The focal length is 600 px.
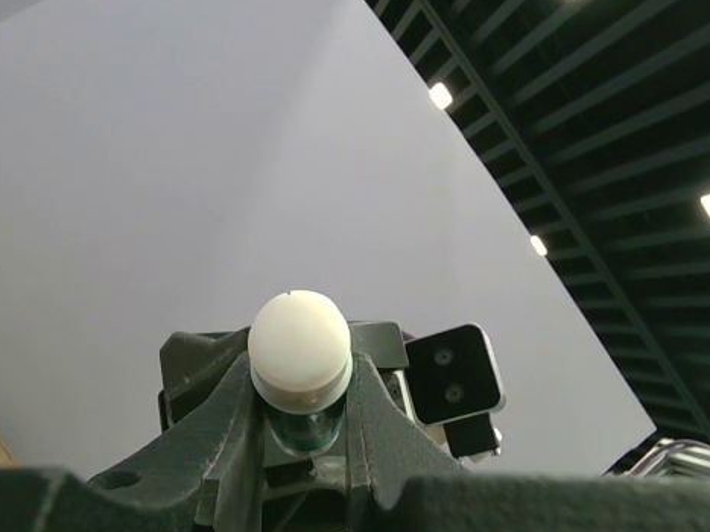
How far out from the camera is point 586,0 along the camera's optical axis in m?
2.043

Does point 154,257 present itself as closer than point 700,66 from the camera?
Yes

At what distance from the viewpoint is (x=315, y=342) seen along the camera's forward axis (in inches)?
4.43

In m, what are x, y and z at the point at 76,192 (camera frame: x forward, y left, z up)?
(0.758, 0.359, 0.095)

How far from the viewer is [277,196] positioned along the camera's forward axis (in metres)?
0.809

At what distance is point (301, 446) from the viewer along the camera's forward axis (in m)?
0.141

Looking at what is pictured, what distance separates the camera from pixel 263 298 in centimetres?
79.2

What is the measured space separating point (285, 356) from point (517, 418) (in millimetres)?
809

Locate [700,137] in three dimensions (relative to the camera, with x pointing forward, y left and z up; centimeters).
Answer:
(199.9, -113.3, 42.1)

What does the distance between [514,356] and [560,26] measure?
1.735 metres

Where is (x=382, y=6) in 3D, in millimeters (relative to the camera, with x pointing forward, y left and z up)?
(2974, -132, 1271)

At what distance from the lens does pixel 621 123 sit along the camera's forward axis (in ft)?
7.291

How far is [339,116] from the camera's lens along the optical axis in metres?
0.837

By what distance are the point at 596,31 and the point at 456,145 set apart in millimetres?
1569

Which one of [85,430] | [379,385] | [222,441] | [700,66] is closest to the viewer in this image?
[222,441]

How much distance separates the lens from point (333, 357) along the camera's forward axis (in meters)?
0.113

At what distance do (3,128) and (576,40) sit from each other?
2.022 metres

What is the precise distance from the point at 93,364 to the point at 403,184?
0.478 metres

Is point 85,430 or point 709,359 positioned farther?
point 709,359

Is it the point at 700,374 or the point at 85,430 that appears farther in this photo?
the point at 700,374

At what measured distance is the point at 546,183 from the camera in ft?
8.843

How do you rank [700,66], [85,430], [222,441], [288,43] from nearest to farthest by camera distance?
[222,441] → [85,430] → [288,43] → [700,66]

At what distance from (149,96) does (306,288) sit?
12.97 inches
